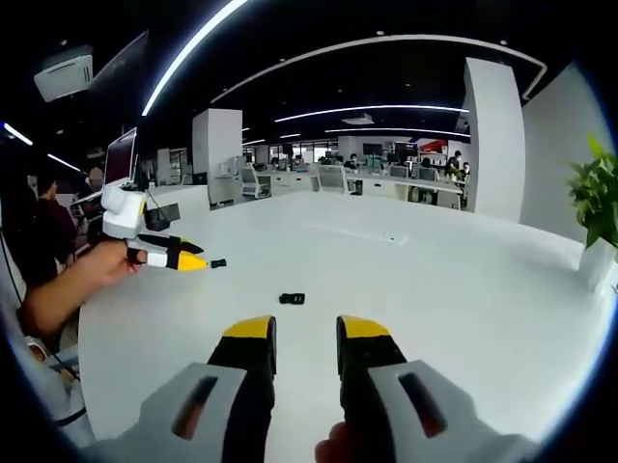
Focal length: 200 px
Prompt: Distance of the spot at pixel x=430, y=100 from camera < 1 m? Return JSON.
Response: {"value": false}

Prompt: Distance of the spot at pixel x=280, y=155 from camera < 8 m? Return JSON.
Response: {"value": true}

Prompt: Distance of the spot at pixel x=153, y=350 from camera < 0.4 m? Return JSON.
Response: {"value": true}

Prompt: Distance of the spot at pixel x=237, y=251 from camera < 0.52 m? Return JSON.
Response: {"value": true}

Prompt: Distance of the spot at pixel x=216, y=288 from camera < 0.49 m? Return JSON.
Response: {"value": true}

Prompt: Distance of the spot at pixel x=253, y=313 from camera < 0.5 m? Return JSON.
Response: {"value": true}

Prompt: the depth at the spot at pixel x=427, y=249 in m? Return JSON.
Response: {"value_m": 0.393}

